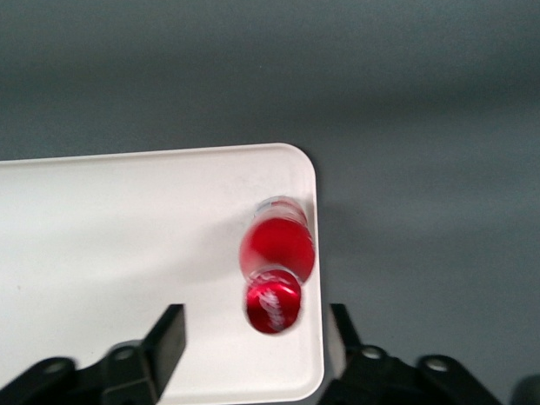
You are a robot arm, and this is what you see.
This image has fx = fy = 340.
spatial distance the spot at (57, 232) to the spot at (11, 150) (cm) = 8.9
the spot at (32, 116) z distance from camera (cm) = 31.9
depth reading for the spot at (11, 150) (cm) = 32.3
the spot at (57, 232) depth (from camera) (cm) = 33.3
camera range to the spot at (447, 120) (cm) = 31.9
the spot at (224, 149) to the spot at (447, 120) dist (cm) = 21.6
